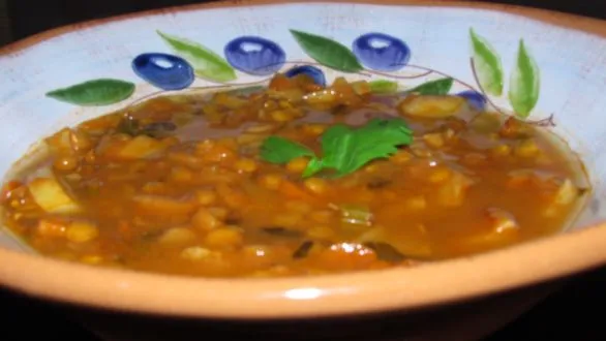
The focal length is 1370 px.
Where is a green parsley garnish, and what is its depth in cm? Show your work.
Position in the image: (342, 147)
Opposite edges: (262, 158), (412, 135)
Span in the image = sqrt((412 - 262)^2 + (158 - 135)^2) = 152 px
Physical span: about 4.0 cm
Distance = focal length * physical span / span in the image = 1370 * 4.0 / 152 = 36.1 cm
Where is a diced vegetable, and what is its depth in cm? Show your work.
Position in the image: (431, 105)
Opposite edges: (398, 106), (464, 102)
Span in the image = sqrt((464 - 398)^2 + (106 - 102)^2) = 66 px
Physical span: about 1.9 cm
Distance = focal length * physical span / span in the image = 1370 * 1.9 / 66 = 39.4 cm
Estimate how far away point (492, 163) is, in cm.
35.8
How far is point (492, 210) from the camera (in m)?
0.331
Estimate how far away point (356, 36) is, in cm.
42.0
